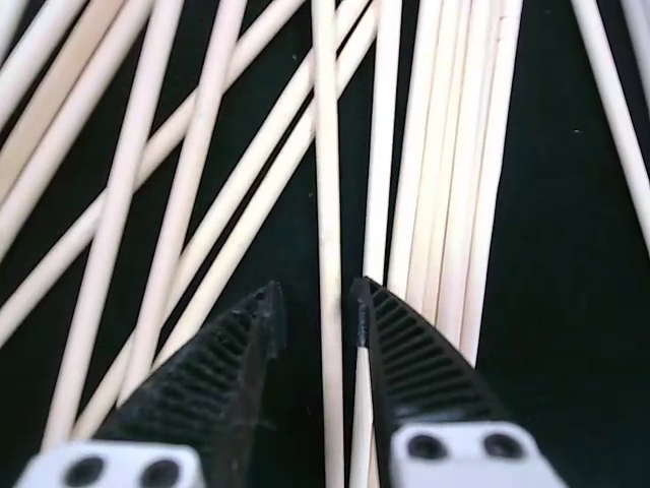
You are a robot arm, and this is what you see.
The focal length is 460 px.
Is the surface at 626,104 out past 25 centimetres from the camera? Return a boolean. False
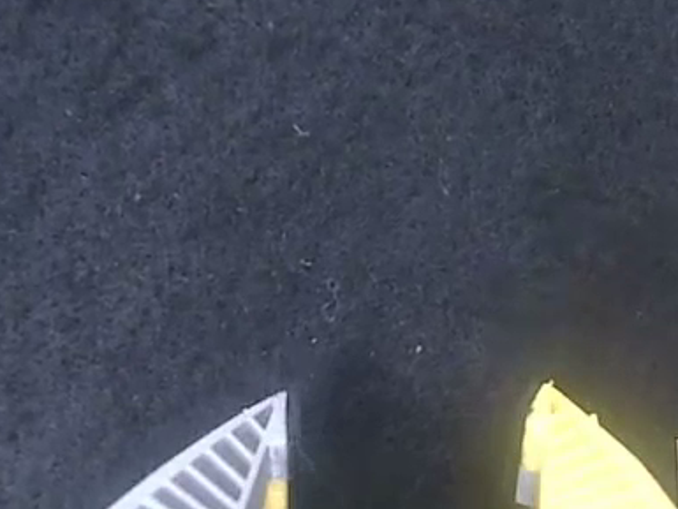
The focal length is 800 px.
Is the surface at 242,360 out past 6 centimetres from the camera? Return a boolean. True
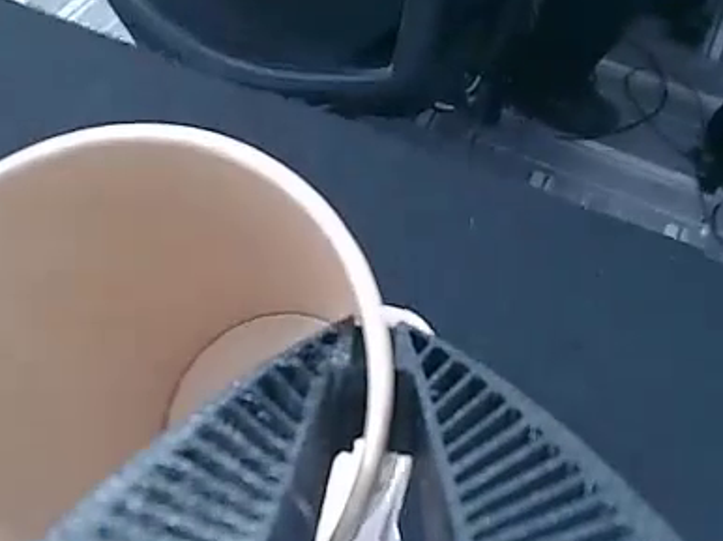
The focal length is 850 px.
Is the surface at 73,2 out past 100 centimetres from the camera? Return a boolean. True
